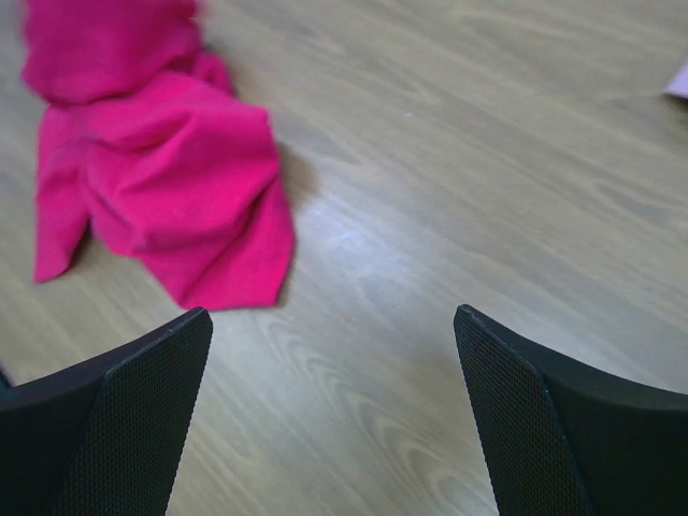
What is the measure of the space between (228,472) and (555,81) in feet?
1.176

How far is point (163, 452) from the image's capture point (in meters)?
0.111

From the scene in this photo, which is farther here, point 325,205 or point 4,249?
point 4,249

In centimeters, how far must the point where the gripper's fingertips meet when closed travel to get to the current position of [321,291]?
15.5

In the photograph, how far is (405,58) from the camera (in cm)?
33.5

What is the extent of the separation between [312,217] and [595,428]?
27.0cm

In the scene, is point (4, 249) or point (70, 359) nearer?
point (70, 359)

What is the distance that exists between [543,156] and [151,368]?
278 mm

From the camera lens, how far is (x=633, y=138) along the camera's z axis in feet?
0.905

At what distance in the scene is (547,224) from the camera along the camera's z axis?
276 millimetres

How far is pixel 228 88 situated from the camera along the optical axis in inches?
14.31

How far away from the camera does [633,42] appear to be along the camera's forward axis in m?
0.292

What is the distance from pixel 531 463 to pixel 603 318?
0.202 metres

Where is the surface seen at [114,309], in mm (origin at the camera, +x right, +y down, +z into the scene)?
(-191, 40, 345)

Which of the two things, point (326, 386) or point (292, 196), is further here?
point (292, 196)

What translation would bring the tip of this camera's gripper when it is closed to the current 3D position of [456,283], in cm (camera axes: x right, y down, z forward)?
(7.9, -0.4, 13.2)

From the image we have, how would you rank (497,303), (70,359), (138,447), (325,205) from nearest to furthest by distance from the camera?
(138,447) → (497,303) → (325,205) → (70,359)

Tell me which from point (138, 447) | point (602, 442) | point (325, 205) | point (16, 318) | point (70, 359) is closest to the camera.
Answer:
point (602, 442)

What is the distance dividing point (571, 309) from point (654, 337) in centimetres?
4.6

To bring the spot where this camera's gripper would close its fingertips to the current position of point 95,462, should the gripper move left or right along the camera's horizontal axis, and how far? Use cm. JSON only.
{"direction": "left", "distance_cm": 4.3}

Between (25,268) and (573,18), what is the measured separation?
1.650ft

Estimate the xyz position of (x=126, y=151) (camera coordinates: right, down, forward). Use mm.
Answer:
(-153, -76, 290)

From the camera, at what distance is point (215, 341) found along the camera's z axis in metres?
0.315

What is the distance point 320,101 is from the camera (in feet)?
1.132

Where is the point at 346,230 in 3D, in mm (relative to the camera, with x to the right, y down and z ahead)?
(0, -22, 311)

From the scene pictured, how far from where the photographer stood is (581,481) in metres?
0.069

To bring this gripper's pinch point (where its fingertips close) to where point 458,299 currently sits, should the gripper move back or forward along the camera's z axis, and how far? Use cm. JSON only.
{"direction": "forward", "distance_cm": 13.0}
